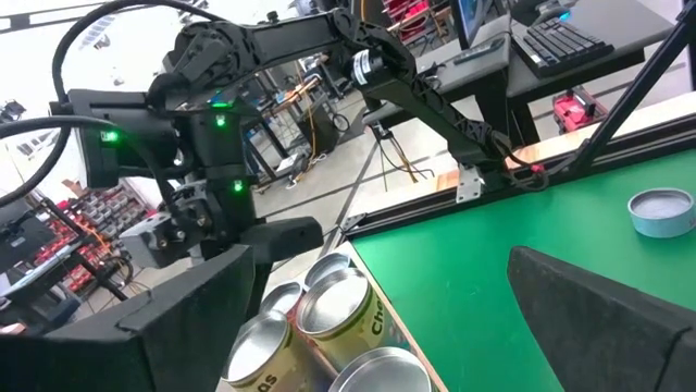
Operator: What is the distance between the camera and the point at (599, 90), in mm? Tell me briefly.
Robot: Around 1867 mm.
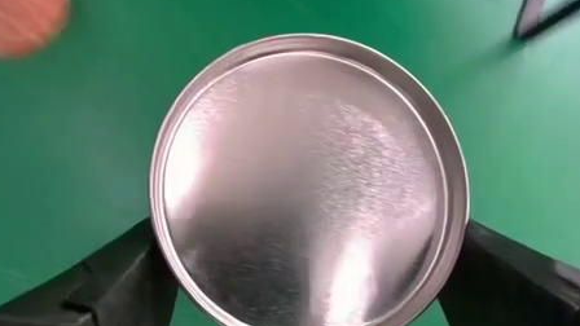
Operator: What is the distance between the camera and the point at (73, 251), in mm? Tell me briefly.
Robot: Around 195 mm.
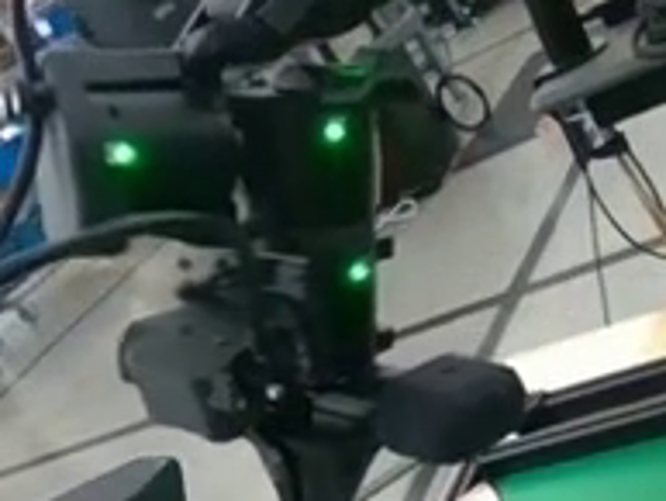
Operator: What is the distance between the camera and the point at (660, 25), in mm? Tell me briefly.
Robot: Around 1169 mm.
